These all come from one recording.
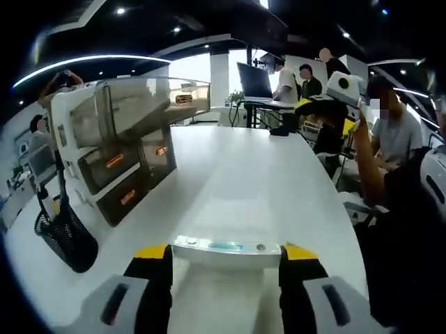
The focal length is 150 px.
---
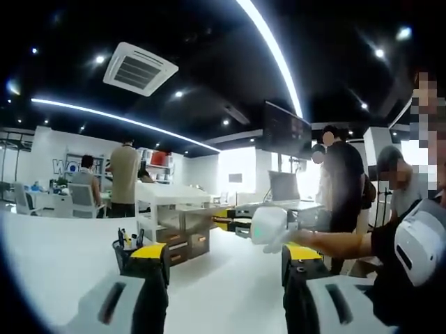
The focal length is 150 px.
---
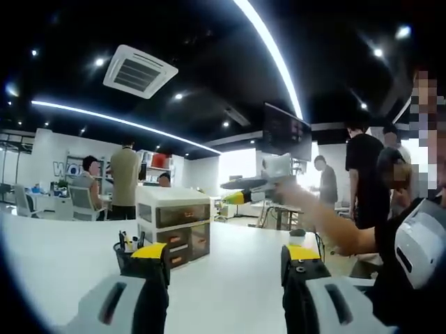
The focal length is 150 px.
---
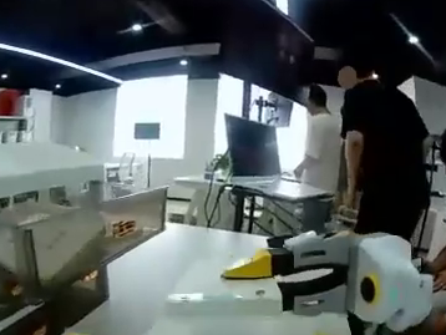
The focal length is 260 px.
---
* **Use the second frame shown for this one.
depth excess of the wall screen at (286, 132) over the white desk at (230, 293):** 0.700 m
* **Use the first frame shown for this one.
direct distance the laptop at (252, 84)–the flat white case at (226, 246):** 0.878 m
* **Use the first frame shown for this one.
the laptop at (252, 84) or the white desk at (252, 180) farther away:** The laptop
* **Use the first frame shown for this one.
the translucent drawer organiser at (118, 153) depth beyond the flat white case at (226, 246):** 0.079 m
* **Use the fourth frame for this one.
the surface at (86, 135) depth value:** 4.941 m
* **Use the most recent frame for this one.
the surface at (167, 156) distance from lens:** 5.013 m
